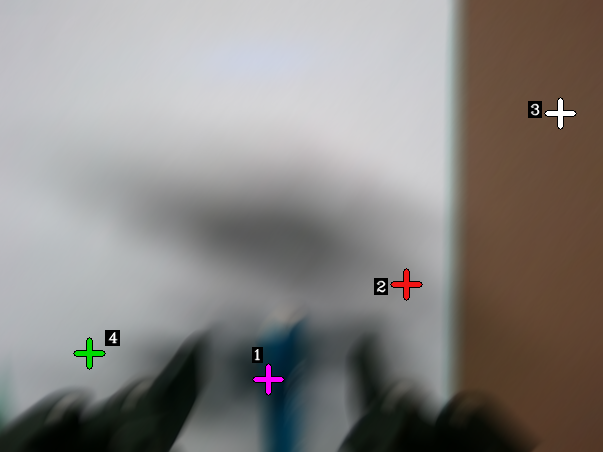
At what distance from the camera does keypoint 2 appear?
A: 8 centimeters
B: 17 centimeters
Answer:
B
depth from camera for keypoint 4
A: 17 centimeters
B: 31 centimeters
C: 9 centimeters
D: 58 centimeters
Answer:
A
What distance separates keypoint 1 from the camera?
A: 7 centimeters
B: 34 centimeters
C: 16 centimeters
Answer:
C
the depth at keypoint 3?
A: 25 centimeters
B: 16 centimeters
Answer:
B
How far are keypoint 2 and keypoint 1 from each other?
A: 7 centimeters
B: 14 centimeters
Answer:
A
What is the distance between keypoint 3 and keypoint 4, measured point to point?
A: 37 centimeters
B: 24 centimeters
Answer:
B
